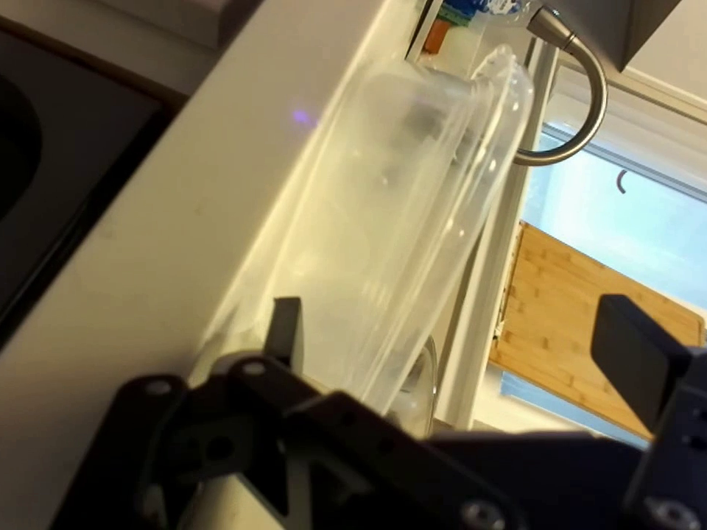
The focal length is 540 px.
Prompt: quick check: the counter at (169, 242) or the flat wooden cutting board at (582, 317) closer to cam? Return JSON.
Response: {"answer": "counter"}

Prompt: What is the depth value of pixel (641, 235), in cm? Return JSON.
Response: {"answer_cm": 128.1}

Prompt: How far apart, point to point, are the counter at (169, 242) and the flat wooden cutting board at (582, 317), in cm? Return JSON.
Response: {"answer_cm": 94.8}

Prompt: Could you figure out which of pixel (513, 458) and pixel (84, 90) is farther away? Return JSON.
Response: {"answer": "pixel (84, 90)"}

Prompt: Estimate the camera's range to pixel (333, 27). Report lengths in cm. Return JSON.
Response: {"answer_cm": 19.3}

